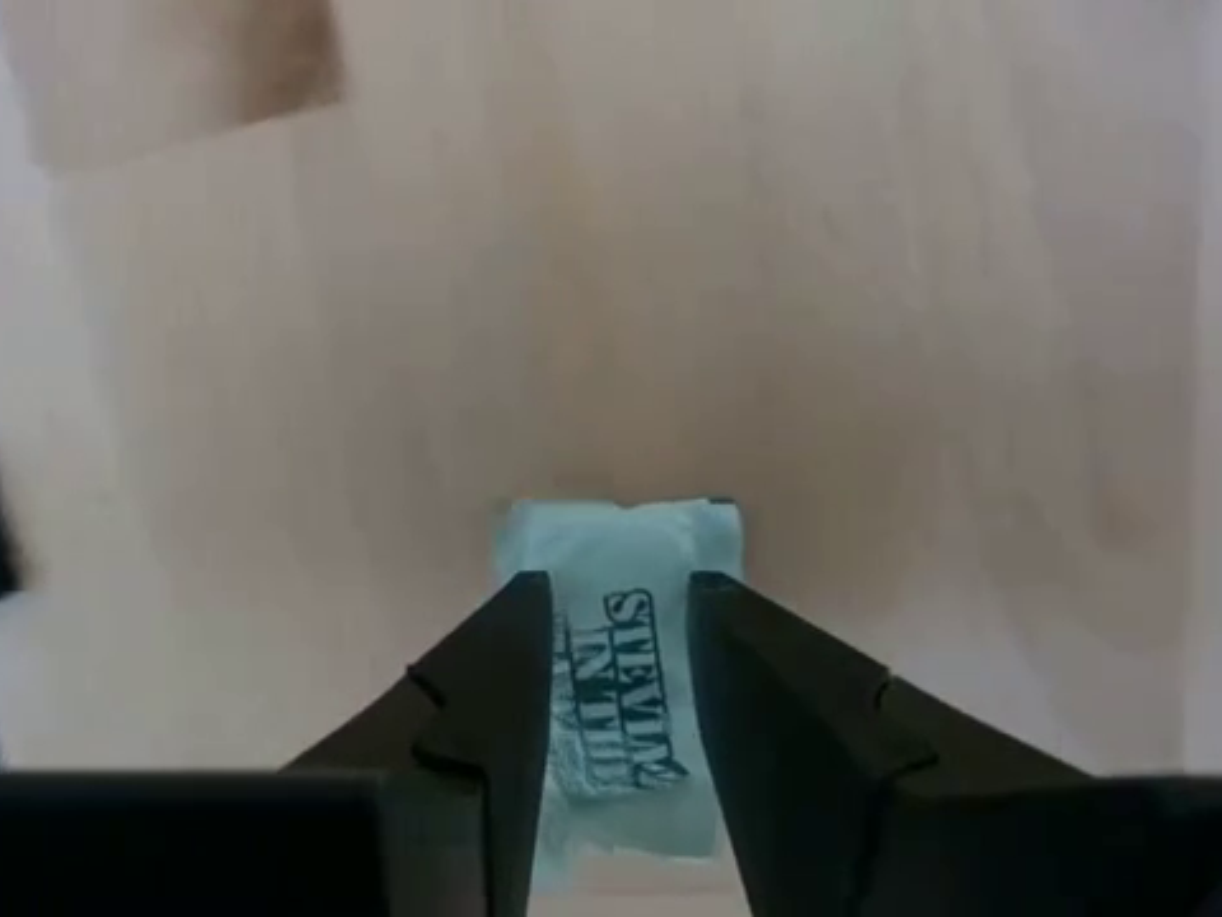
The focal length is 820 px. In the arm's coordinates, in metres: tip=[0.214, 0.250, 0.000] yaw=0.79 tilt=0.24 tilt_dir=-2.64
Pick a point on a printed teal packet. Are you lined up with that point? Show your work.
Printed teal packet: at (614, 574)
Spot straight below the gripper: (617, 596)
Error right in the picture ≈ -0.001 m
Error up in the picture ≈ 0.002 m
Picture right, in the arm's axes = (cos(yaw), sin(yaw)) = (cos(0.79), sin(0.79)) = (0.704, 0.710)
Picture up, in the arm's axes = (-sin(yaw), cos(yaw)) = (-0.710, 0.704)
Move = error right × picture right + error up × picture up = -0.001 × (0.704, 0.710) + 0.002 × (-0.710, 0.704) = (-0.002, 0.001) m
Target = tip + move = (0.214, 0.250) + (-0.002, 0.001) = (0.212, 0.251) m
Distance to move = √((-0.002)² + 0.001²) = 0.002 m
Lined up (within 0.02 m)? 0.002 < 0.02, so yes
